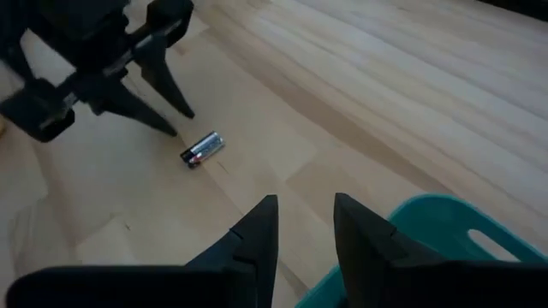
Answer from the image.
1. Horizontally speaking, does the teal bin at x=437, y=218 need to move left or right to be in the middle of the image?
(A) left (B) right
A
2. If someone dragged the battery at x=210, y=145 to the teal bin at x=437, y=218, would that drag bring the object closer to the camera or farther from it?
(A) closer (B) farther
A
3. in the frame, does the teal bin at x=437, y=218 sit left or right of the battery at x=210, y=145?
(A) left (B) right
B
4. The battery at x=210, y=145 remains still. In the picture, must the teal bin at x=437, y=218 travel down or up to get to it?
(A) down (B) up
B
